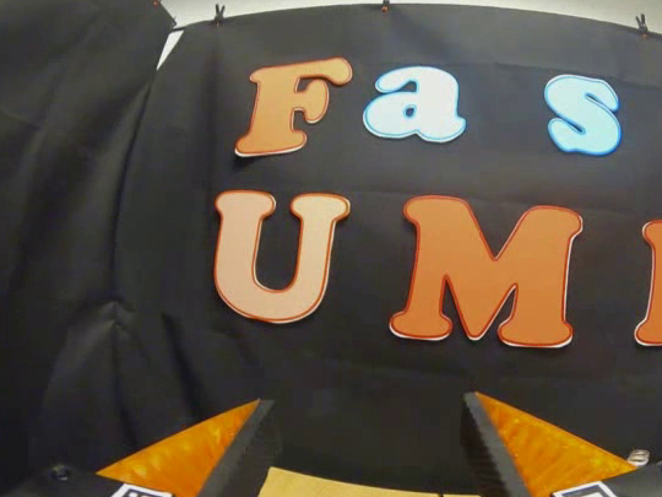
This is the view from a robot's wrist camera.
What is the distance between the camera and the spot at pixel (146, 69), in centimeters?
89.7
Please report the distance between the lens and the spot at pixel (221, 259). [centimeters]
78.1
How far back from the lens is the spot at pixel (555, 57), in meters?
0.714
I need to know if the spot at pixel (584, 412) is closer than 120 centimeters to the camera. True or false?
true
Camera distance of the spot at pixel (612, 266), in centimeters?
56.6
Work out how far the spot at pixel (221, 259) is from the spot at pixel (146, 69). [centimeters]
67.2
